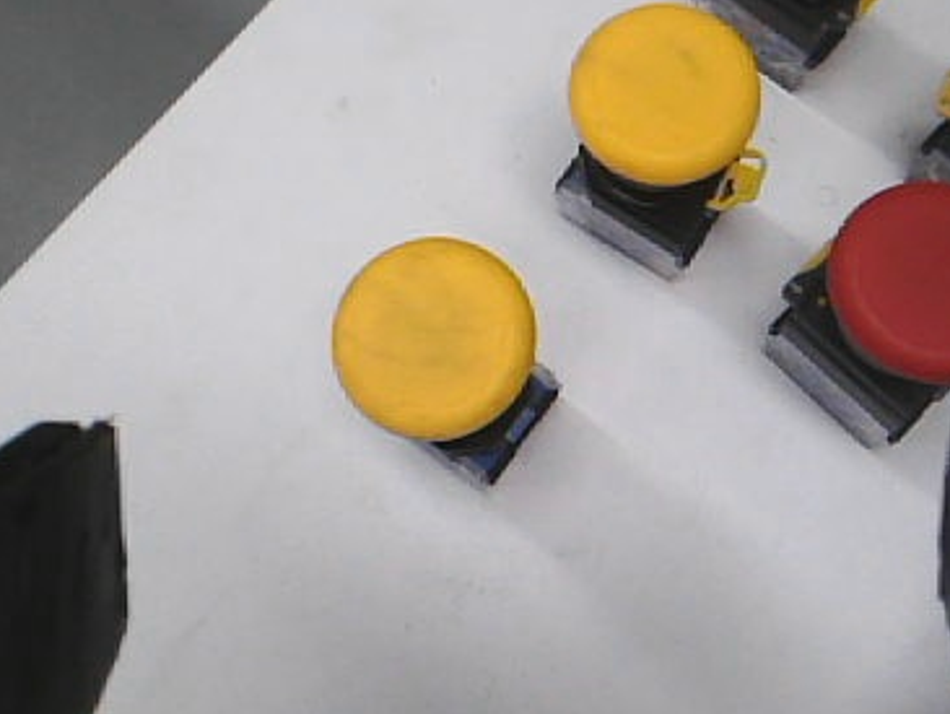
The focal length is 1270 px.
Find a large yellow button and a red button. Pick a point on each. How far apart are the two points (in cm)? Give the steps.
Large yellow button: at (665, 81), depth ~ 24.9 cm
Red button: at (935, 286), depth ~ 23.3 cm
Gap in the image plane ~ 6.1 cm
Depth gap = 24.9 - 23.3 = 1.6 cm
Distance = sqrt(gap in the image plane**2 + depth gap**2) = sqrt(6.1**2 + 1.6**2) = 6.3 cm
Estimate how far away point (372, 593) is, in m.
0.290
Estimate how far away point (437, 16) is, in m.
0.338
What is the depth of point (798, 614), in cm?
28.5
